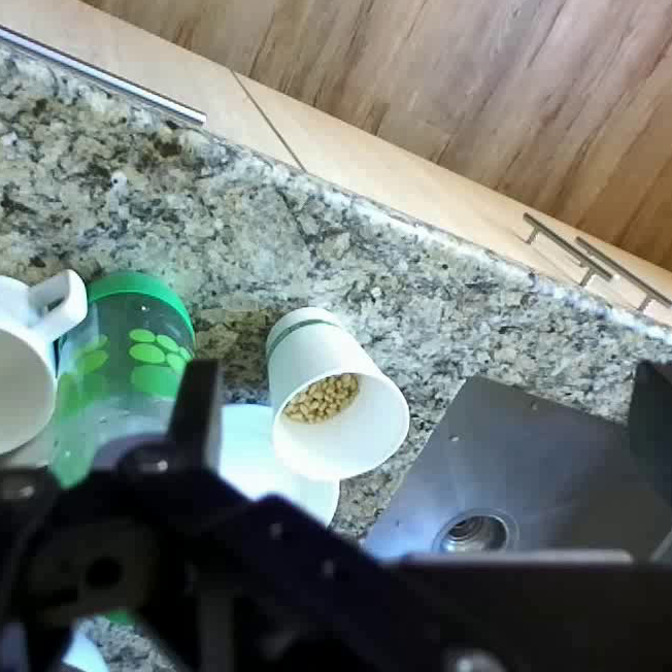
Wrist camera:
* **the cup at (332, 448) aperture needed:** 0.12 m.
